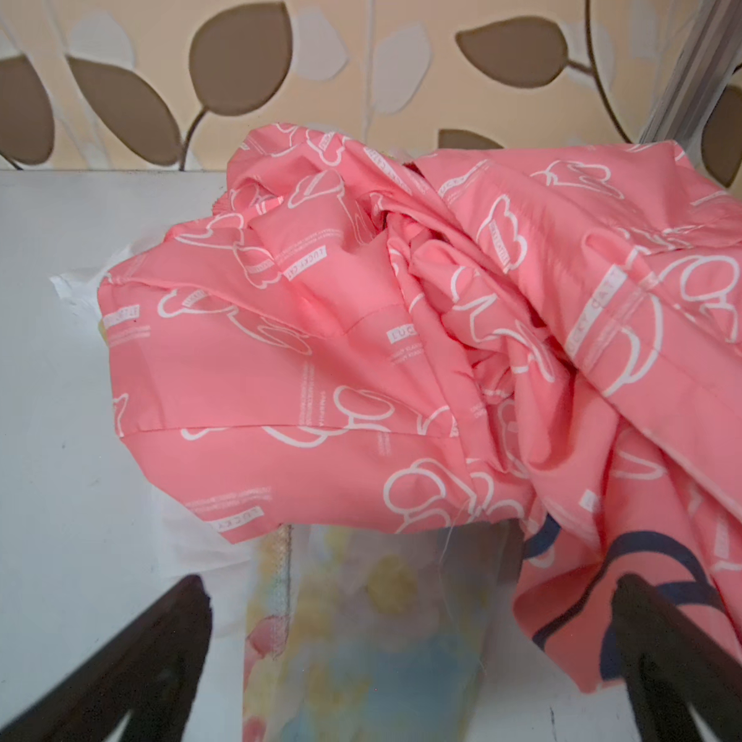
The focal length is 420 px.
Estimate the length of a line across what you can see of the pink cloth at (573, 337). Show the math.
True size: about 23.3 cm
Edge pixels: (520, 621), (610, 146)
Size in pixels = sqrt((610 - 520)^2 + (621 - 146)^2) = 483 px
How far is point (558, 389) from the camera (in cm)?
16.6
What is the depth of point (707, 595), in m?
0.125
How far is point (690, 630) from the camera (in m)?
0.067
